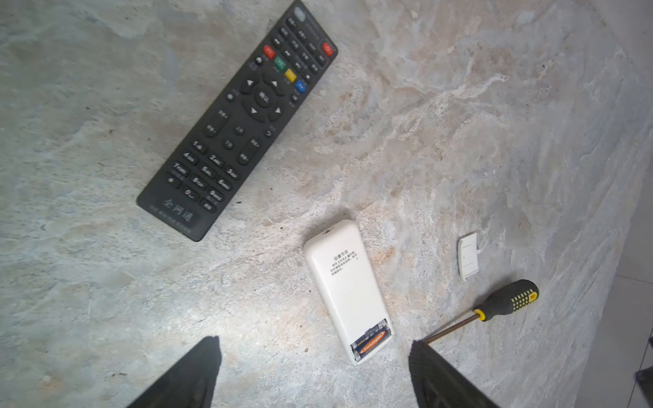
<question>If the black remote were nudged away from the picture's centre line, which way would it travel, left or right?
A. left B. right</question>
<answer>A</answer>
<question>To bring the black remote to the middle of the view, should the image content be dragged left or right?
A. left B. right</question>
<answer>B</answer>
